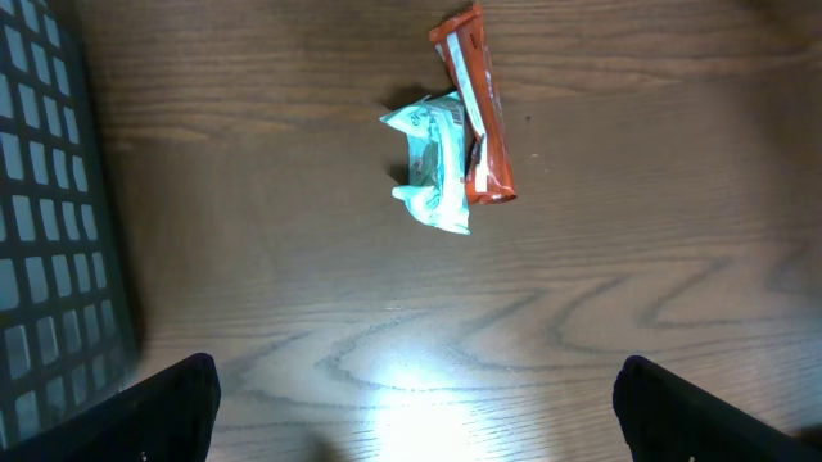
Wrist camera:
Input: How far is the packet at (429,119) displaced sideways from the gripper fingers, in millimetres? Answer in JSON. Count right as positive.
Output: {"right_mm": 13}
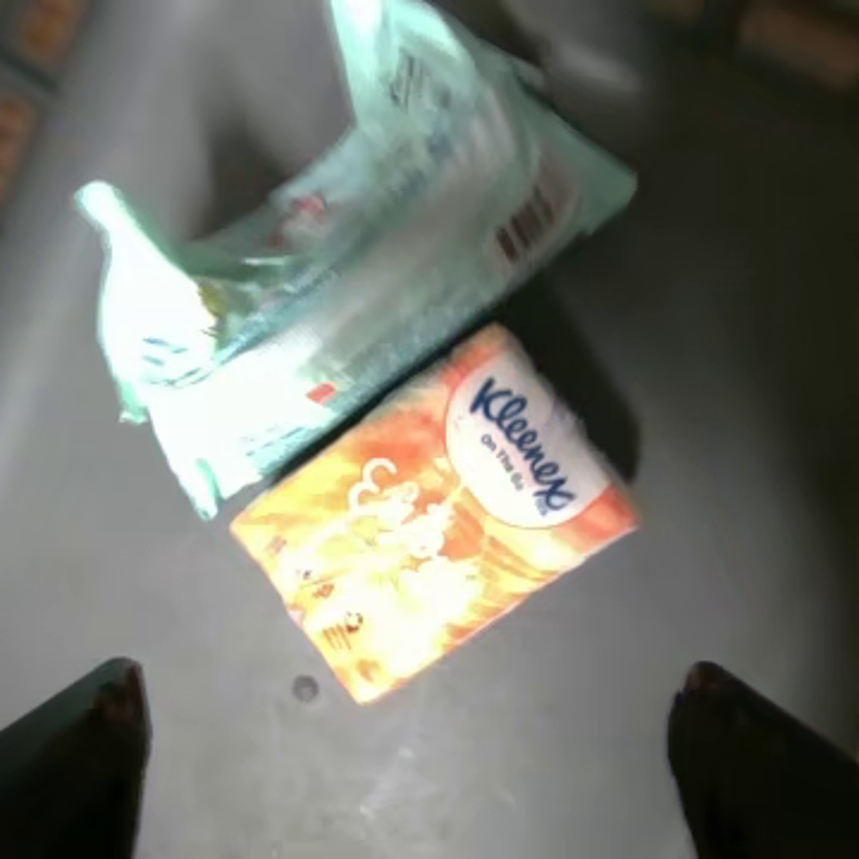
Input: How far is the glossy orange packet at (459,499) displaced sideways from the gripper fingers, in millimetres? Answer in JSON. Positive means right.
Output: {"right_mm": 11}
